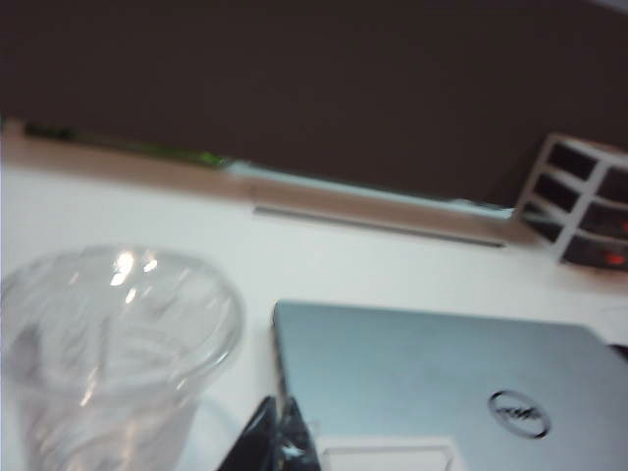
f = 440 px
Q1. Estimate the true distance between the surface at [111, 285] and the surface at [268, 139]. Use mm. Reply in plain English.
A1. It comes to 483 mm.

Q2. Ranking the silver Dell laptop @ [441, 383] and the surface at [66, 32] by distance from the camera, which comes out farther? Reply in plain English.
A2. The surface at [66, 32] is further away.

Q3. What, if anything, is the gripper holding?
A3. The gripper does not appear to be holding anything.

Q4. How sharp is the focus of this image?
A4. The image is noticeably blurry throughout.

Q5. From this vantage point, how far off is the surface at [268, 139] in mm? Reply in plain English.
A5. It's roughly 641 mm from the lens.

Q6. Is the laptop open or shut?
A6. It is shut.

